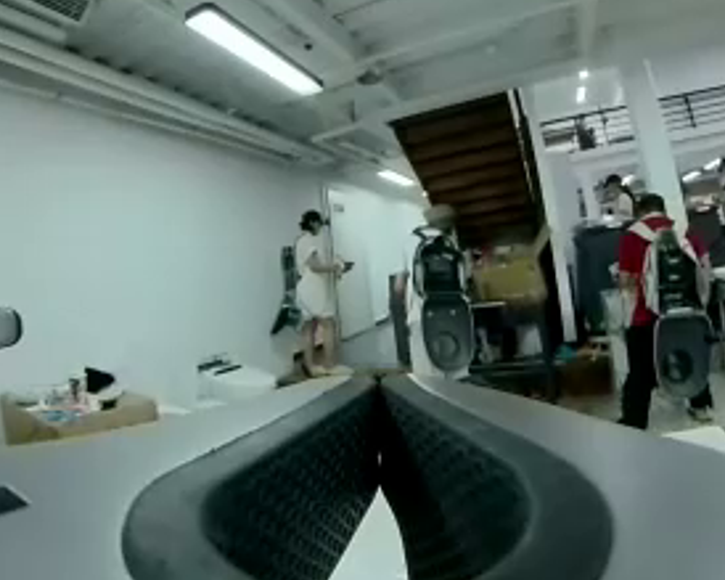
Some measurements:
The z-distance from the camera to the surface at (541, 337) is 112.9 inches.
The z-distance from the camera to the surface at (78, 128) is 89.1 inches.
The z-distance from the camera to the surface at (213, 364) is 131.8 inches.
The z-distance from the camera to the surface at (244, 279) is 145.8 inches.
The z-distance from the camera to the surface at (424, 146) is 158.7 inches.
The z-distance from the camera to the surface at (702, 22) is 82.5 inches.
